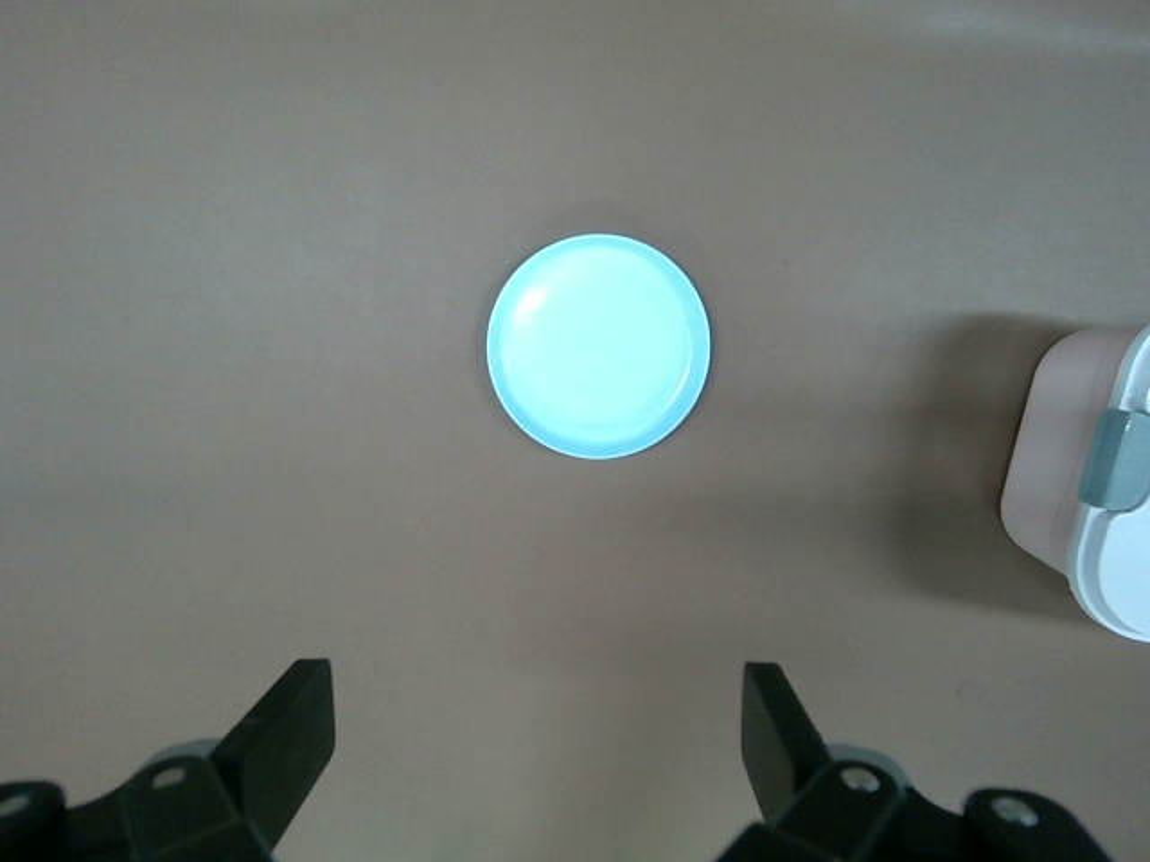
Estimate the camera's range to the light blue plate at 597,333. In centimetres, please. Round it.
59 centimetres
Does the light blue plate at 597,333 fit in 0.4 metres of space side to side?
yes
